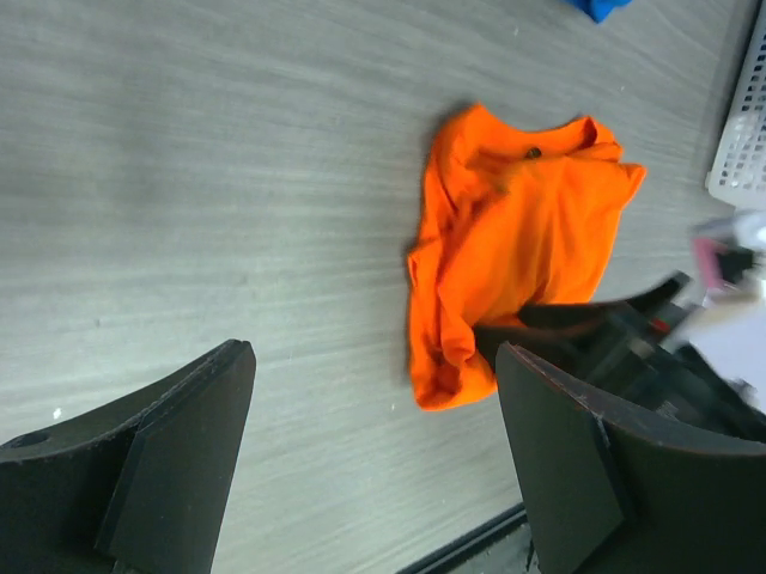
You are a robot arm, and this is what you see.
In order to align with the orange cloth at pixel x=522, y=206, should the arm translate left or right? -> right
Determine if the end effector, advanced 13 cm along its pointing direction, would still be short of the orange cloth. Reply YES or NO. -> YES.
